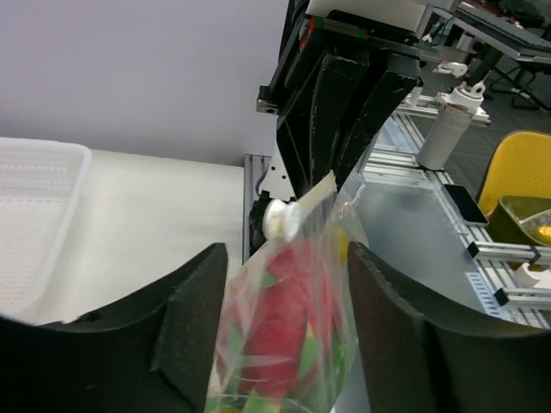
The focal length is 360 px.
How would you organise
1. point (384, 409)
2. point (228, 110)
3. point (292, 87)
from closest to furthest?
point (384, 409)
point (292, 87)
point (228, 110)

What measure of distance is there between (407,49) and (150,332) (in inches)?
6.99

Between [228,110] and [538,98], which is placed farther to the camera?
[538,98]

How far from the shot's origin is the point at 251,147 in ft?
2.90

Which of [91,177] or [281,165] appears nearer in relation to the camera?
[281,165]

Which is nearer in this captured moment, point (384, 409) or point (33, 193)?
point (384, 409)

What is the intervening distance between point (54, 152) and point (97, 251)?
0.647 ft

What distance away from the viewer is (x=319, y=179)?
8.57 inches

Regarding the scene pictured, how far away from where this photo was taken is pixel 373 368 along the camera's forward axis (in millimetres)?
105

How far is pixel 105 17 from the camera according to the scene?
66.8 cm

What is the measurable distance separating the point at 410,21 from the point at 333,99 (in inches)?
2.14

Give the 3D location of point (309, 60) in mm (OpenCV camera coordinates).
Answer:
(18, -78, 187)

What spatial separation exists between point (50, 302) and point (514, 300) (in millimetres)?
817

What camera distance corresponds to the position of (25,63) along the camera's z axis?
71.5cm

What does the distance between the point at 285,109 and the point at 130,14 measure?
1.947 ft

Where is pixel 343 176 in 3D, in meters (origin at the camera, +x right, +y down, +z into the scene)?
(0.043, -0.019, 0.220)

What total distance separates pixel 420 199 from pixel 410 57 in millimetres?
796

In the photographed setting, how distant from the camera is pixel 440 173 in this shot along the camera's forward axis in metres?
1.03

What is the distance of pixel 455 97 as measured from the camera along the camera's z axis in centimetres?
125.8

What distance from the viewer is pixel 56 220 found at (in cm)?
64.0

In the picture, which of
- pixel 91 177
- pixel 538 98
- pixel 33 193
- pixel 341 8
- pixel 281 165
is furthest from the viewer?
pixel 538 98

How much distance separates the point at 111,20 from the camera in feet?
2.21

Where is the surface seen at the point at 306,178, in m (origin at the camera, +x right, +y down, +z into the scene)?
(0.020, -0.018, 0.230)
